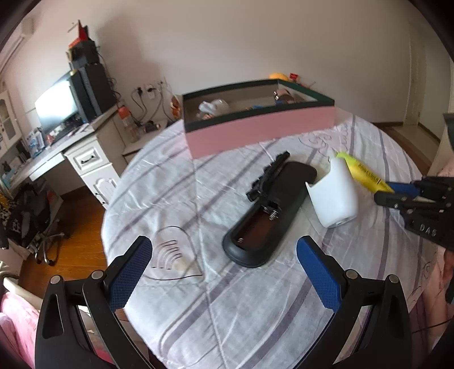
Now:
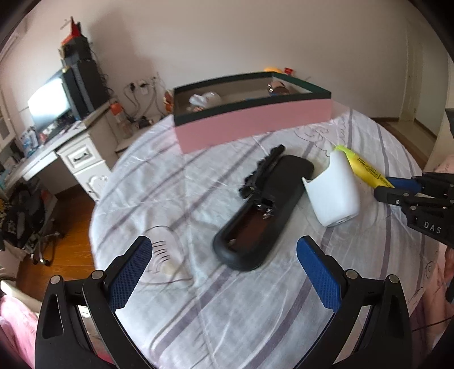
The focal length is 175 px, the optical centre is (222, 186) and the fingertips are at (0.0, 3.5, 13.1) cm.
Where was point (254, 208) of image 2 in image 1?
[260, 211]
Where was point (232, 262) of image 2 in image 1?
[240, 259]
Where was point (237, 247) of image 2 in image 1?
[245, 245]
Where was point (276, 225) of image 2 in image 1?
[281, 226]
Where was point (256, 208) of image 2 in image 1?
[263, 210]
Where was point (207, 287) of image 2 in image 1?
[216, 282]
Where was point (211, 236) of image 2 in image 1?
[221, 235]
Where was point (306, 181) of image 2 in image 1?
[309, 185]
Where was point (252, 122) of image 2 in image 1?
[258, 129]
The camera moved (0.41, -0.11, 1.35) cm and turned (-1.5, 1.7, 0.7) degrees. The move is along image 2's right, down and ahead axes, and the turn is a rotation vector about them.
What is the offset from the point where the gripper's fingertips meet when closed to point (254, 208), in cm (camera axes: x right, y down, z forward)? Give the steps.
Same point in image 1: (260, 211)
Lens distortion: small
With the camera's turn undone = (260, 211) rotated by (1.5, -1.7, -0.7) degrees = (255, 206)
Disparity in y = 206 - 208 = -2 px, too small to triangulate
Depth ≈ 15.3 cm
Right of the camera = (x - centre x) * depth / focal length = (254 - 222) * 15.3 / 175 = 2.8 cm
Down from the camera = (y - centre y) * depth / focal length = (208 - 186) * 15.3 / 175 = 1.9 cm
From the fingertips = (right, down, depth) - fingertips = (2.8, 1.9, 15.3) - (0.0, 3.5, 13.1) = (2.8, -1.6, 2.2) cm
Would closing now pinch that exact spot? no
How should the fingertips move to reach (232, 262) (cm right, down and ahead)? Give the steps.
Same point in image 1: (240, 259)
Lens distortion: small
With the camera's turn undone = (240, 259) rotated by (1.5, -1.7, -0.7) degrees = (235, 253)
Disparity in y = 253 - 262 = -9 px, too small to triangulate
Depth ≈ 12.0 cm
Right of the camera ≈ 0.7 cm
Down from the camera ≈ 5.6 cm
From the fingertips = (right, down, depth) - fingertips = (0.7, 5.6, 12.0) - (0.0, 3.5, 13.1) = (0.7, 2.1, -1.1) cm
Would closing now pinch that exact spot? maybe
